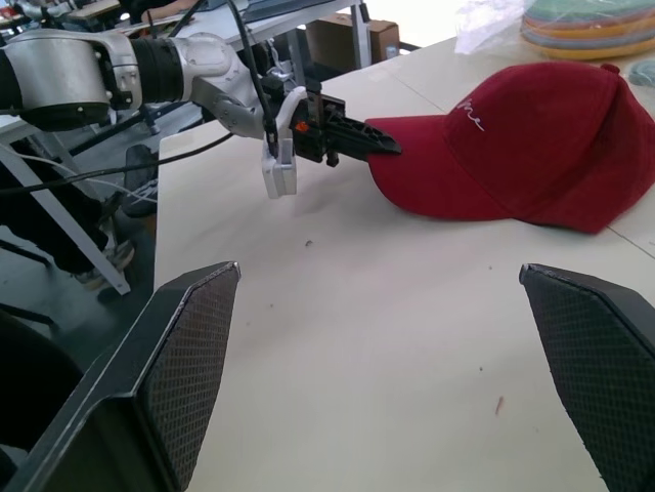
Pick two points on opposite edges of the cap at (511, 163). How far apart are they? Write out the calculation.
Physical size ≈ 13.5 cm
Endpoints: (511, 68), (511, 217)
Size in pixels = 217 - 68 = 149 px
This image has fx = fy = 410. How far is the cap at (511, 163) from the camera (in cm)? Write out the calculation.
Depth = focal length · physical size / size in pixels = 410 · 13.5 / 149 = 37.1 cm
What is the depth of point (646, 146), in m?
0.329
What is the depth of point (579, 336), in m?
0.079
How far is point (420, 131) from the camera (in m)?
0.407
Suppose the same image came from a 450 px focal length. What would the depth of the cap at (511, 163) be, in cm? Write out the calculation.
Depth = focal length · physical size / size in pixels = 450 · 13.5 / 149 = 40.8 cm
